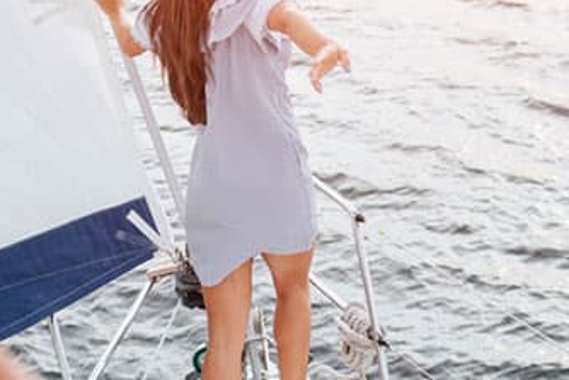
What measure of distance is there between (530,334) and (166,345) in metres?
2.34

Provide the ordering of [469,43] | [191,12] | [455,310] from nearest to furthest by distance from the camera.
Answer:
1. [191,12]
2. [455,310]
3. [469,43]

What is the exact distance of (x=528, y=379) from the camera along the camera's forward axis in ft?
23.3

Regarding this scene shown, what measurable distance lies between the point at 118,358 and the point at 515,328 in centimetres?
255

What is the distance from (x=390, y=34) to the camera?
14182mm

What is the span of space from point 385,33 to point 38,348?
7.25 meters

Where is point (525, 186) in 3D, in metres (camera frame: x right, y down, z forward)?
(2.00, -0.03, 9.94)

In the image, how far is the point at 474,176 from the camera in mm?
10271

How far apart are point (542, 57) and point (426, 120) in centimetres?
193

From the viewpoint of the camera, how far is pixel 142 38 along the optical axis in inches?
121

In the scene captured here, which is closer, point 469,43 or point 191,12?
point 191,12

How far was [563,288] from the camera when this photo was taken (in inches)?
323

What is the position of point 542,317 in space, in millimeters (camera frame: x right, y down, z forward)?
(1692, 840, 7842)

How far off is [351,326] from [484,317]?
448 centimetres

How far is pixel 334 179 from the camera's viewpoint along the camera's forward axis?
1070cm

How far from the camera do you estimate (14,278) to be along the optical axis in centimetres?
299

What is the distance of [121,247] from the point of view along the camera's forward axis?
332cm

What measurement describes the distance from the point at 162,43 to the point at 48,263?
2.02ft

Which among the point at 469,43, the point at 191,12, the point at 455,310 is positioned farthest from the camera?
the point at 469,43

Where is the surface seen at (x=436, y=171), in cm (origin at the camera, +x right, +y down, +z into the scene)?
(133, -16, 1051)

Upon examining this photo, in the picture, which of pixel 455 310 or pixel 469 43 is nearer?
pixel 455 310

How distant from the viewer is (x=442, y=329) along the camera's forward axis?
7.83 metres
